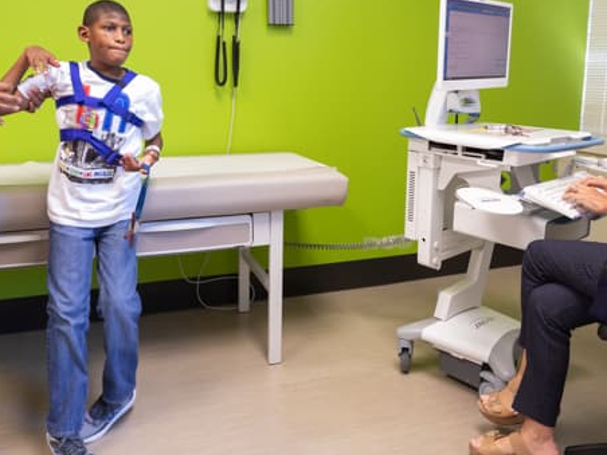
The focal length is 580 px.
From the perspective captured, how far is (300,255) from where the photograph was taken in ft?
9.23

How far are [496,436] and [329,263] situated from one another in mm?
1309

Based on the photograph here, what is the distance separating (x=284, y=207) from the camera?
202 centimetres

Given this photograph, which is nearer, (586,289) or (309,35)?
(586,289)

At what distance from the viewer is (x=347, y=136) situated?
277 cm

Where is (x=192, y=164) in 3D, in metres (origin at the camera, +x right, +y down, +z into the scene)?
(-0.43, -0.25, 2.21)

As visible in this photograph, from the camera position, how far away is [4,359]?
7.27ft

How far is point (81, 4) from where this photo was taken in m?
2.18

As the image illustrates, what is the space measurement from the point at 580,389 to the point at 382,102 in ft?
4.81

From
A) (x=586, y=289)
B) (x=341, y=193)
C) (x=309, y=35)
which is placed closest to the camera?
(x=586, y=289)

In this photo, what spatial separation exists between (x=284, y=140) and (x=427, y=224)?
2.82 feet

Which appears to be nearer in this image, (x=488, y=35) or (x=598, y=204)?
(x=598, y=204)

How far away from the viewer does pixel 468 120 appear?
229 cm

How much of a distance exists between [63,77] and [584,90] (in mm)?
2853

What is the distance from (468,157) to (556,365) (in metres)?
0.69

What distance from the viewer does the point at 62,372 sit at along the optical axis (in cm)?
159

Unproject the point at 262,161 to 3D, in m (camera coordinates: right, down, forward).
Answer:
(-0.16, -0.27, 2.31)

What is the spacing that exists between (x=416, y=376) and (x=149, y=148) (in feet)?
4.07

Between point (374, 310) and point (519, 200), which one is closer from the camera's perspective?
point (519, 200)

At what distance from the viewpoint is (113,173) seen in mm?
1587

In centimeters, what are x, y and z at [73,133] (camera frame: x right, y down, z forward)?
(-61, -25, 152)

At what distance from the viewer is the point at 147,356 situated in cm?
225

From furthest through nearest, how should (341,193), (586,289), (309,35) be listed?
(309,35) → (341,193) → (586,289)
